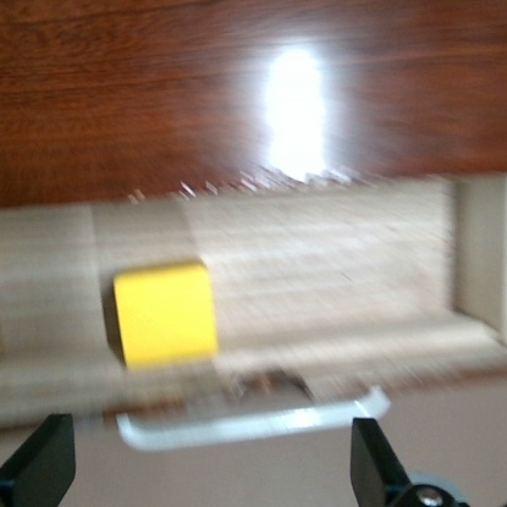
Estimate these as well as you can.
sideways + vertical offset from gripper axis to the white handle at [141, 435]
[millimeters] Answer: Left by 53 millimeters, down by 62 millimeters.
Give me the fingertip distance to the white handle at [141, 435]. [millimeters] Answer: About 141 millimeters.
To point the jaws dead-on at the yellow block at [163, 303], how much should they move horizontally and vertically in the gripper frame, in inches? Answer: Left by 1.5 inches, up by 0.8 inches.
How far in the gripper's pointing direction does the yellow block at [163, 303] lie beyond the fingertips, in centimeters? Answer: About 11.0 centimeters.
